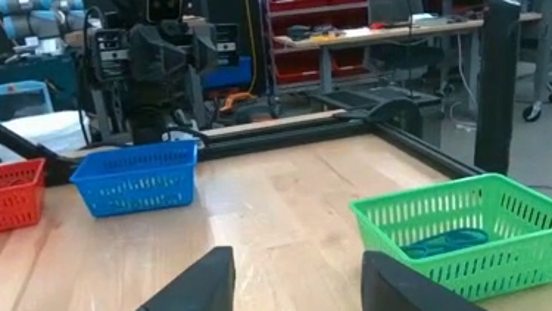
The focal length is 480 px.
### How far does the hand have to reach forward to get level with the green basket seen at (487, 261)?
The green basket seen at (487, 261): 20.2 centimeters.

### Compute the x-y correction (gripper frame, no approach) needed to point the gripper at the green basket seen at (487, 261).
Go 15.2 centimeters right and 11.3 centimeters down.

